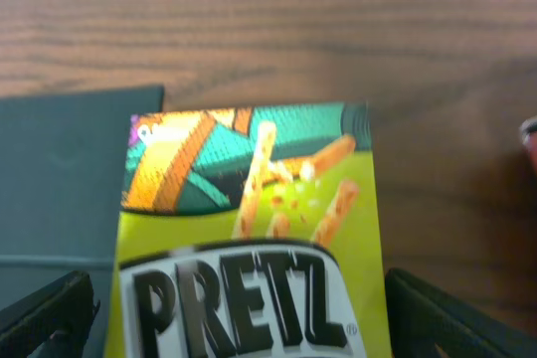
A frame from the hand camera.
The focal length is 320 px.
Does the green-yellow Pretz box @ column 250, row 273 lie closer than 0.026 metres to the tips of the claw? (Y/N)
Y
